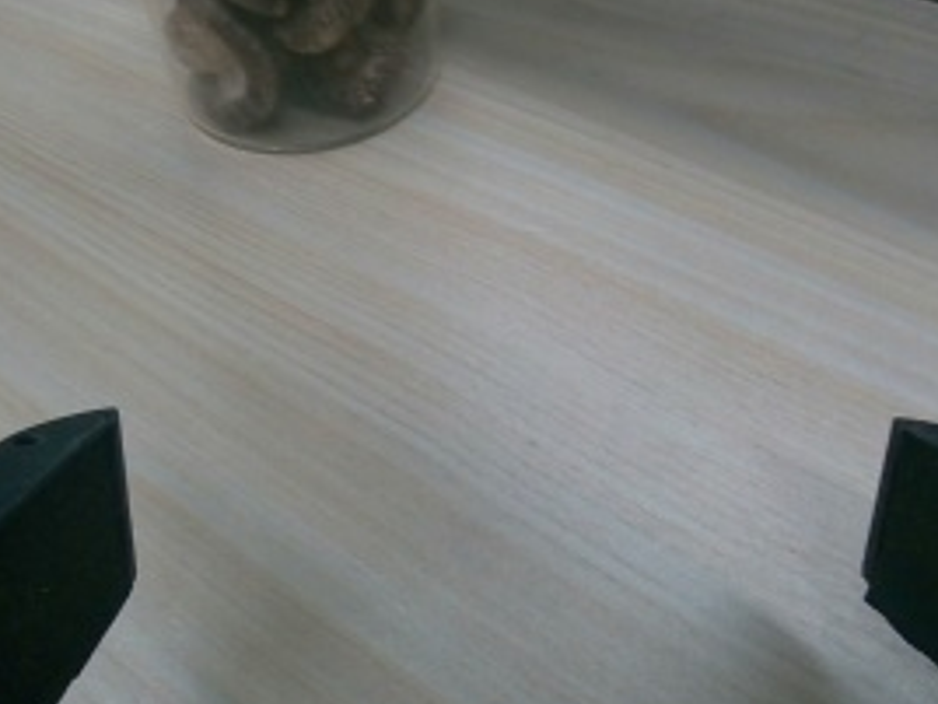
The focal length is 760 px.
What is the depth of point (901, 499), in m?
0.08
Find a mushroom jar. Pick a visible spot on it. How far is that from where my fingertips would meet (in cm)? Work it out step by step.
Where the fingertips would meet: pixel (485, 428), depth ~ 11.2 cm
Mushroom jar: pixel (295, 40), depth ~ 15.2 cm
Ahead = object depth - fingertip depth = 15.2 - 11.2 = 4.0 cm
Right of the fingertips ~ -3.5 cm
Down from the fingertips ~ -7.6 cm
Total distance = sqrt(ahead**2 + right**2 + down**2) = sqrt(4.0**2 + (-3.5)**2 + (-7.6)**2) = 9.3 cm
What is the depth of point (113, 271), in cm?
15.4
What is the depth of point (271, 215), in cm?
16.0
